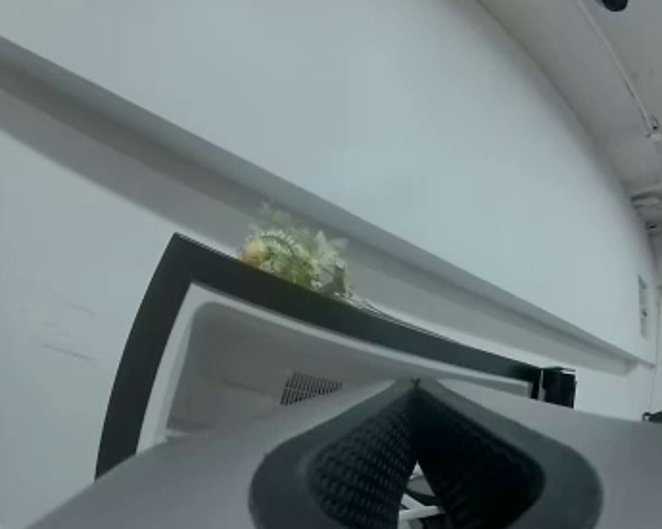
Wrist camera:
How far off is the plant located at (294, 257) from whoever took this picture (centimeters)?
About 34 cm.

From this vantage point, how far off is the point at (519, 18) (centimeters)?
Close to 100 cm.

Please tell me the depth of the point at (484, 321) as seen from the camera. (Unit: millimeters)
Its depth is about 836 mm.

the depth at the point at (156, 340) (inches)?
Maybe 6 in.

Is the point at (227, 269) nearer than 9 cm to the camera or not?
no

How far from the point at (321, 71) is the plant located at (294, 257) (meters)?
About 0.57 m apart.

